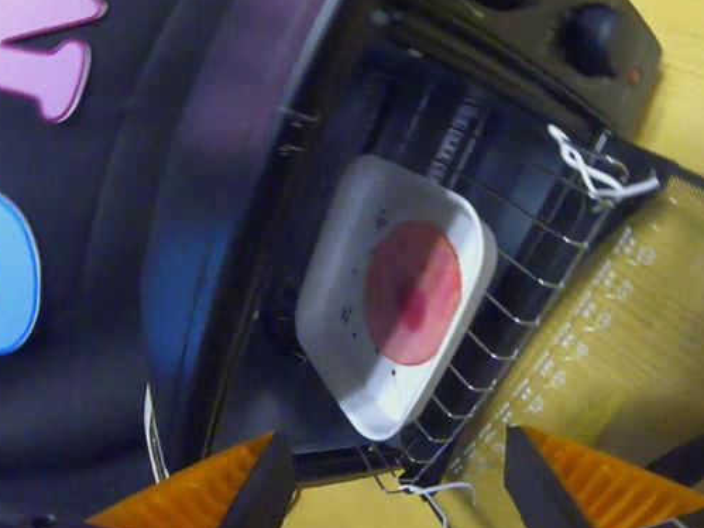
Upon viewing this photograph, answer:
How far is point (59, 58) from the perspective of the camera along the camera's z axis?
0.448m

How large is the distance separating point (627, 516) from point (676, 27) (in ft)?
0.950

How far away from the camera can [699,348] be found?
178 mm

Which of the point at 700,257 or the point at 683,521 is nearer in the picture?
the point at 683,521

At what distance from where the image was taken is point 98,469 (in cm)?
63.9

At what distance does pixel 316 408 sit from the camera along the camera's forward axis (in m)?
0.295

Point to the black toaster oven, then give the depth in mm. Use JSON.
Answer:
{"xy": [272, 147], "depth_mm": 128}

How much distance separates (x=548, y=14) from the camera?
0.458 feet

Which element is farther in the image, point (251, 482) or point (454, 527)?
point (454, 527)

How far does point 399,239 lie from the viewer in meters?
0.242

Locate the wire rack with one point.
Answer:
(526, 288)

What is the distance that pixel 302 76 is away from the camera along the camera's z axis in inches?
4.74

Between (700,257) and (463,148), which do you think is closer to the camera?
(700,257)

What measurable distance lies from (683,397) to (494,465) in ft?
0.439

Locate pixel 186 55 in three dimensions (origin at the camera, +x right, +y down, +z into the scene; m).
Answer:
(-0.223, -0.308, 0.522)

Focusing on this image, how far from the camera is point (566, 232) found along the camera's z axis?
200mm

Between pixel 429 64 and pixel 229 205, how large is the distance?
0.092m

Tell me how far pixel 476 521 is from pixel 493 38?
12.82 inches

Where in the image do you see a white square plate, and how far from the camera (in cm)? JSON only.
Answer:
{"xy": [343, 345], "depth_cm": 27.5}

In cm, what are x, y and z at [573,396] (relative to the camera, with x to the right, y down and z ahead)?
(12.4, 8.8, 23.2)
